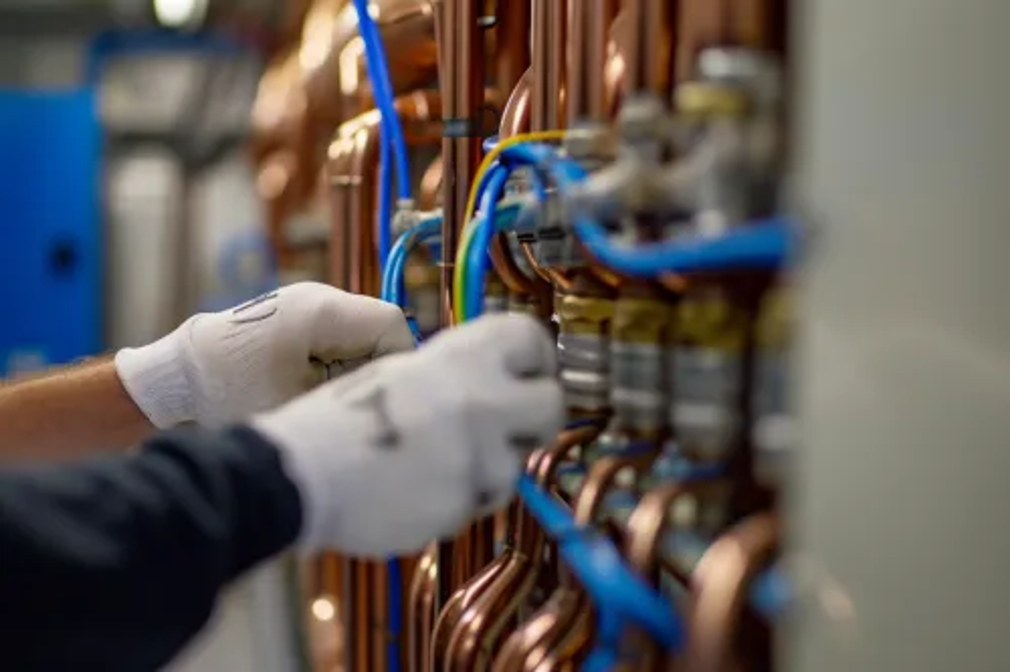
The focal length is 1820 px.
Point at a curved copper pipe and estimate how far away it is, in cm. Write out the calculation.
Position in the image: (512, 578)
Opposite edges: (465, 670), (580, 428)
Span in pixels = sqrt((580 - 465)**2 + (670 - 428)**2) = 268 px
True span ~ 15.8 cm
Depth = focal length * true span / span in pixels = 1820 * 15.8 / 268 = 107.3 cm
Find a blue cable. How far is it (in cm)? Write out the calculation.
Position in the image: (669, 253)
Opposite edges: (503, 158), (782, 263)
Span in pixels = sqrt((782 - 503)**2 + (263 - 158)**2) = 298 px
True span ~ 13.4 cm
Depth = focal length * true span / span in pixels = 1820 * 13.4 / 298 = 81.8 cm
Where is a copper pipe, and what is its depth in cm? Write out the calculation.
Position in the image: (580, 606)
Opposite edges: (550, 670), (617, 457)
Span in pixels = sqrt((617 - 550)**2 + (670 - 457)**2) = 223 px
True span ~ 12.1 cm
Depth = focal length * true span / span in pixels = 1820 * 12.1 / 223 = 98.8 cm
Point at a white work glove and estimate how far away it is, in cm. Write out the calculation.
Position in the image: (421, 436)
Opposite edges: (304, 501), (554, 360)
Span in pixels = sqrt((554 - 304)**2 + (501 - 360)**2) = 287 px
True span ~ 14.7 cm
Depth = focal length * true span / span in pixels = 1820 * 14.7 / 287 = 93.2 cm
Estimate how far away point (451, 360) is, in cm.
94.6
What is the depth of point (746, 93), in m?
0.814
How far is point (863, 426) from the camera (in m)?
0.803
